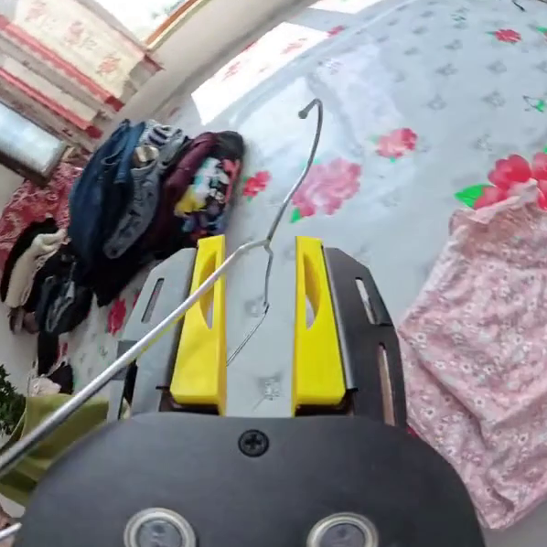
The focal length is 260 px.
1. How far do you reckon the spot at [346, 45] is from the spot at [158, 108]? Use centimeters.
145.0 centimeters
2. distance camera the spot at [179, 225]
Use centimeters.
61.8 centimeters
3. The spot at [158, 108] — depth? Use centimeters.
150.2 centimeters
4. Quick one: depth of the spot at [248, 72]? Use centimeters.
97.4 centimeters
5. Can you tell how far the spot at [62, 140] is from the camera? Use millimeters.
1446 millimeters
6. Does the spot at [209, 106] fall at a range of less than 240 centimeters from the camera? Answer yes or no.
Yes
